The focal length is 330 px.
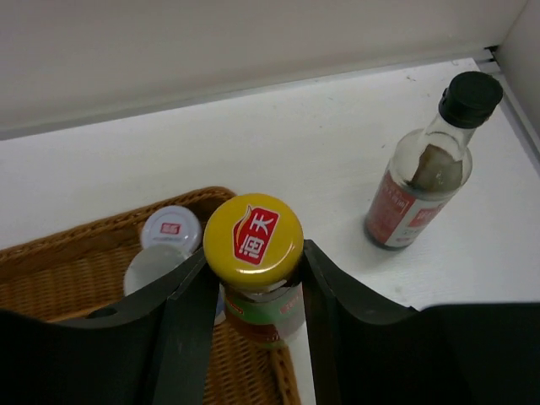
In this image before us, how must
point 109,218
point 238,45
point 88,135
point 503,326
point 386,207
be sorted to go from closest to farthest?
point 503,326
point 386,207
point 109,218
point 238,45
point 88,135

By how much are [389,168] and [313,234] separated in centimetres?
16.3

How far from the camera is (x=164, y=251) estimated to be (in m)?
0.28

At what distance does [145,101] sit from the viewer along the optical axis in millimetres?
567

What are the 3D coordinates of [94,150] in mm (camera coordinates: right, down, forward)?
(-283, -88, 528)

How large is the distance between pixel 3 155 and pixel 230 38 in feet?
1.38

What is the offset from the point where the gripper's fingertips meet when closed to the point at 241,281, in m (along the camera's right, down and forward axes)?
(-0.005, 0.006, -0.037)

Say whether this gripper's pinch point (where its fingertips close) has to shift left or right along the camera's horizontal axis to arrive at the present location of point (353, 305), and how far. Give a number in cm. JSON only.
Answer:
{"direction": "right", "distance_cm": 2.4}

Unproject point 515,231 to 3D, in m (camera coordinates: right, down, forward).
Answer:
(0.307, 0.033, 0.413)

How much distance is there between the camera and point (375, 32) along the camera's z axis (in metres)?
0.51

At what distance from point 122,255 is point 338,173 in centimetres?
31.4

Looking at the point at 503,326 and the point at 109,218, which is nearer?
the point at 503,326

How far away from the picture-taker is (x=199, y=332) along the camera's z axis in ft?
0.32

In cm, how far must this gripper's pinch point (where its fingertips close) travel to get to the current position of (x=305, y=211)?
30.5

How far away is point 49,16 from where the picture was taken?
16.42 inches

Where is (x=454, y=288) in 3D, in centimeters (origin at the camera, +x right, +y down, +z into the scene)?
(21.8, 9.9, 39.2)

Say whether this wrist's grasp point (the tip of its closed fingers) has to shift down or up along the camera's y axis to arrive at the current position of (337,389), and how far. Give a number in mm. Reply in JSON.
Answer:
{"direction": "down", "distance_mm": 19}

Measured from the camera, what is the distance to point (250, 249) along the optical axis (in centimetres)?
11.6

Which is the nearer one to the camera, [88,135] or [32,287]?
[32,287]

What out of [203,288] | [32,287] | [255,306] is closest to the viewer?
[203,288]

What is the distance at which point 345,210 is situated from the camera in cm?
44.5

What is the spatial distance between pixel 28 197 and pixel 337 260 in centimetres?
47.1

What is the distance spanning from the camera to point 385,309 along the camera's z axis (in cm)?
7.3

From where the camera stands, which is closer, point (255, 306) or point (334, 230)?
point (255, 306)

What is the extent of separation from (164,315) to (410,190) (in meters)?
0.26

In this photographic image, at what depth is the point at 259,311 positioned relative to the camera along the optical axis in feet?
0.46

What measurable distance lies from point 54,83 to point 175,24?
22.5 centimetres
